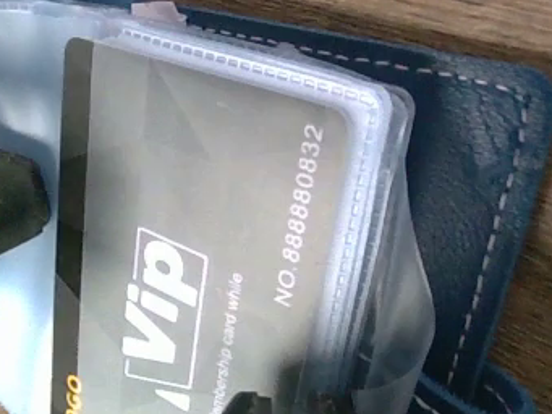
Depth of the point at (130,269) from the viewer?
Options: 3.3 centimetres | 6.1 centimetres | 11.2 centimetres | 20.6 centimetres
11.2 centimetres

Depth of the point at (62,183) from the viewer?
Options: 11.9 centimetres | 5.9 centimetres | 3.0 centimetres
11.9 centimetres

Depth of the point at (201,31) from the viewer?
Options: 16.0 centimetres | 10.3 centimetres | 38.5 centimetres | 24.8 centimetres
10.3 centimetres

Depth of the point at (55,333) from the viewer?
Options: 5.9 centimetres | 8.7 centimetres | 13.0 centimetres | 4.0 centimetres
13.0 centimetres

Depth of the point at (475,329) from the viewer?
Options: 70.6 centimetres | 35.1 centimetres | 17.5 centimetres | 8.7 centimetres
8.7 centimetres

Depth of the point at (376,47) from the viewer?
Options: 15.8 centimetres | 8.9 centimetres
8.9 centimetres

